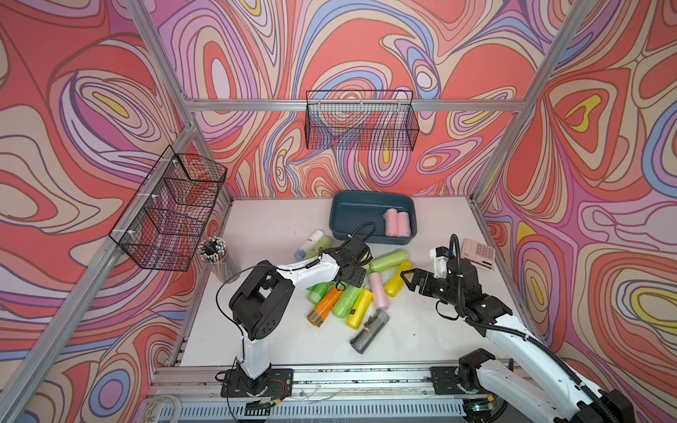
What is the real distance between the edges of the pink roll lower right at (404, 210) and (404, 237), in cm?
12.7
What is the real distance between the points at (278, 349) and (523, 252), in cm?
93.5
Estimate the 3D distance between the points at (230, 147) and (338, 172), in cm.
45.7
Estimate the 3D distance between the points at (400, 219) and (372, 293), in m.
0.362
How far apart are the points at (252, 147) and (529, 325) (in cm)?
122.4
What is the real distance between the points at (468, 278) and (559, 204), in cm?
44.6
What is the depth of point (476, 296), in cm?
61.9
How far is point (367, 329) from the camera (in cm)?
81.2
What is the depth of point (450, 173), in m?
1.164
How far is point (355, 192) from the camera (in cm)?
123.3
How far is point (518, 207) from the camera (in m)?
0.967
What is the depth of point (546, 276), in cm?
84.4
